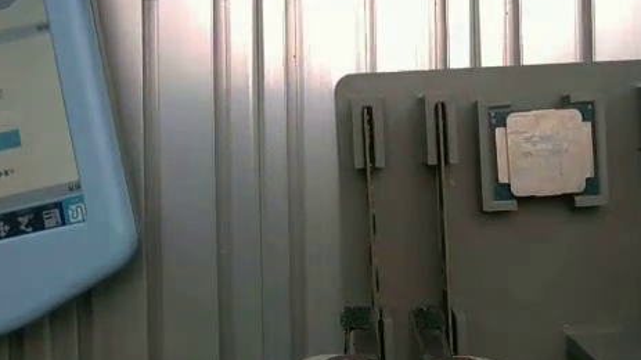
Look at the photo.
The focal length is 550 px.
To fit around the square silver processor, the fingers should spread 49 millimeters.
